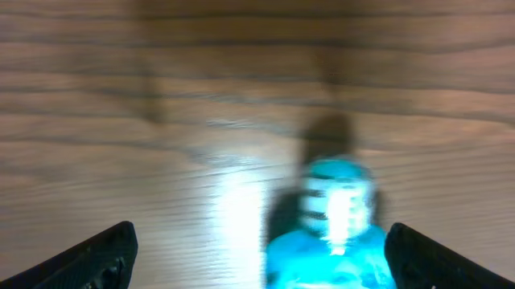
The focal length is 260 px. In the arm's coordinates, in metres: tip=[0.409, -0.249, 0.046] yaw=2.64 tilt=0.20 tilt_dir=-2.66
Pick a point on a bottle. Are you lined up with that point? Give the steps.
Bottle: pixel (326, 255)
Going straight down, the gripper lands at: (246, 178)
Error right in the picture ≈ 0.035 m
Error up in the picture ≈ -0.026 m
Picture right, in the arm's axes = (cos(yaw), sin(yaw)) = (cos(2.64), sin(2.64)) = (-0.877, 0.481)
Picture up, in the arm's axes = (-sin(yaw), cos(yaw)) = (-0.481, -0.877)
Move = error right × picture right + error up × picture up = 0.035 × (-0.877, 0.481) + (-0.026) × (-0.481, -0.877) = (-0.018, 0.040) m
Goal = tip + move = (0.409, -0.249) + (-0.018, 0.040) = (0.391, -0.209) m
Length of the move = √((-0.018)² + 0.040²) = 0.044 m
Lined up (within 0.02 m)? 0.044 ≥ 0.02, so no
